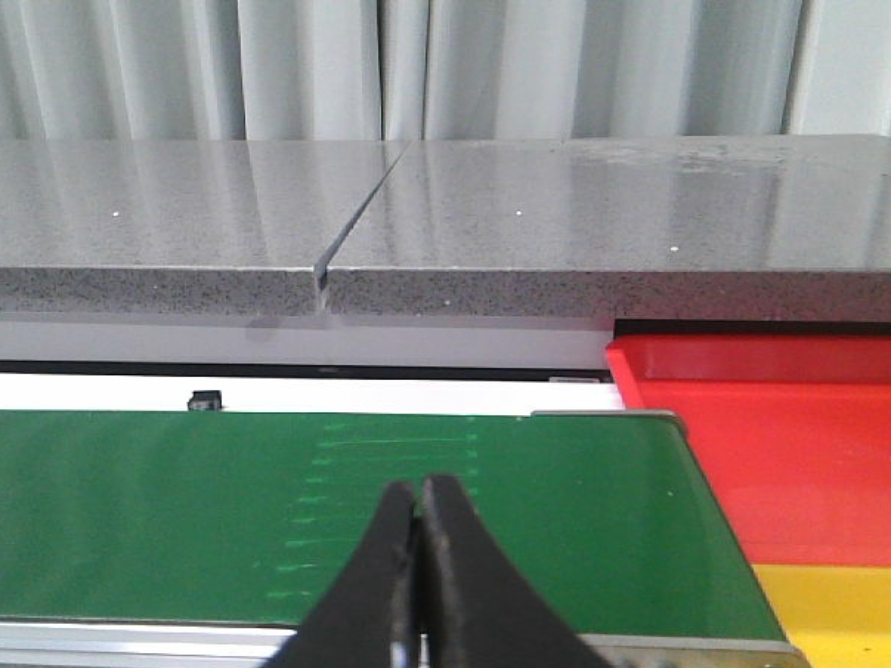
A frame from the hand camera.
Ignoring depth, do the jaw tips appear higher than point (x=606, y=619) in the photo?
Yes.
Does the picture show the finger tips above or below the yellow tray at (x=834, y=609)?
Above.
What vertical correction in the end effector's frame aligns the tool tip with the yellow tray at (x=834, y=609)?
6.3 inches down.
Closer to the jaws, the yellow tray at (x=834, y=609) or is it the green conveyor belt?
The green conveyor belt.
